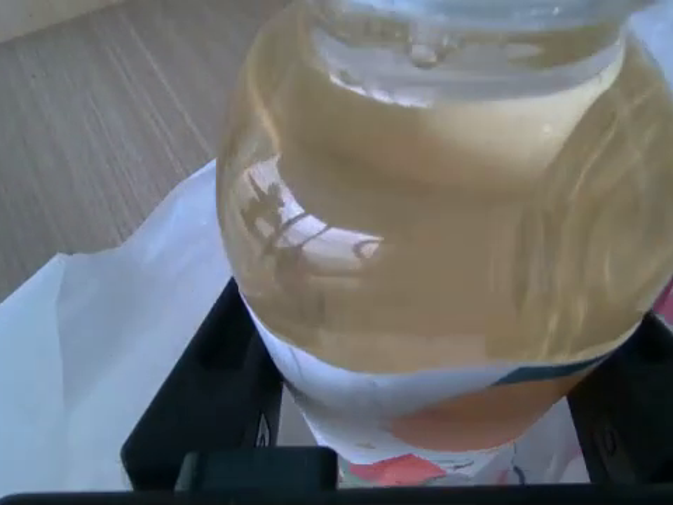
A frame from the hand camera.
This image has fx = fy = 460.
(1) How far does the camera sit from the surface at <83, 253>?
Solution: 10.0in.
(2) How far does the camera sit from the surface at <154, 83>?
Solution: 13.2in.
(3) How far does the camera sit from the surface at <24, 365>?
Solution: 8.7in.
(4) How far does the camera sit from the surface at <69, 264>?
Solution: 9.9in.
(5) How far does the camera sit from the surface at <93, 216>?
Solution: 10.6in.
